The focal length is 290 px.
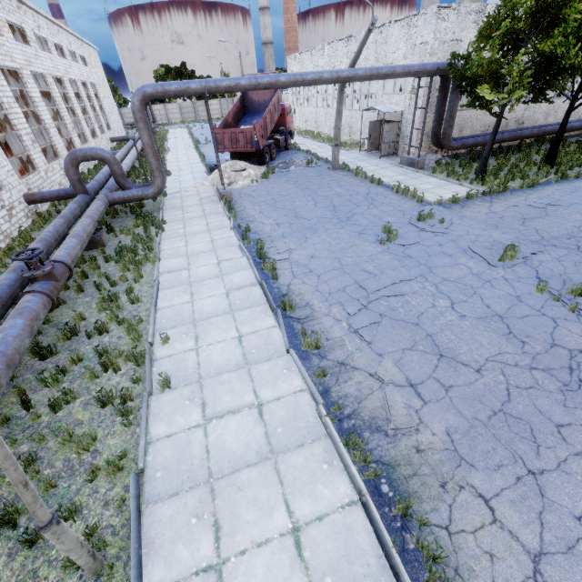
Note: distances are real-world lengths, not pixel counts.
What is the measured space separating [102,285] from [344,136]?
87.7 ft

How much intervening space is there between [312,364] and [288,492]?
95.6 inches

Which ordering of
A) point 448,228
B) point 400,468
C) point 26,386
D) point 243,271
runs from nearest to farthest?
point 400,468 < point 26,386 < point 243,271 < point 448,228

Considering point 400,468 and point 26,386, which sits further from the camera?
point 26,386

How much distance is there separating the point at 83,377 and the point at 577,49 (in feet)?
67.0

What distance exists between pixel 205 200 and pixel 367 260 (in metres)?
10.6

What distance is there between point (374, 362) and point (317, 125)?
33.8 metres

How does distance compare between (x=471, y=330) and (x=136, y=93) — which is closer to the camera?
(x=471, y=330)

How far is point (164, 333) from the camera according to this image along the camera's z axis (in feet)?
22.6

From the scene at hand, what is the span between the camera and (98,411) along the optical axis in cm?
561

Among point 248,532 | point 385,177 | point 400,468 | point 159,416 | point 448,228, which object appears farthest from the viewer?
point 385,177

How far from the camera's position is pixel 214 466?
463 cm

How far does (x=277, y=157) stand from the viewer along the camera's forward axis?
24688 mm

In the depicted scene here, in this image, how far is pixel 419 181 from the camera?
53.6ft

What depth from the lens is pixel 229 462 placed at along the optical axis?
4.67 m

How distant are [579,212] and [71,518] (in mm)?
17439

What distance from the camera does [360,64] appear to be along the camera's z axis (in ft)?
76.6

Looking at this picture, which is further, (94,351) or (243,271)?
(243,271)

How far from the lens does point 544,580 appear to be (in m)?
3.36

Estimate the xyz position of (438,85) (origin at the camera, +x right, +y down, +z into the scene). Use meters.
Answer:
(9.31, -12.92, 18.33)

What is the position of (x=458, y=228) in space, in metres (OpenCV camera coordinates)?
(6.38, -2.37, 11.06)

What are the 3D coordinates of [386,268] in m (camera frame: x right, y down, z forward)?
(3.00, -0.70, 9.09)

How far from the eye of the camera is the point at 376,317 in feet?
23.6
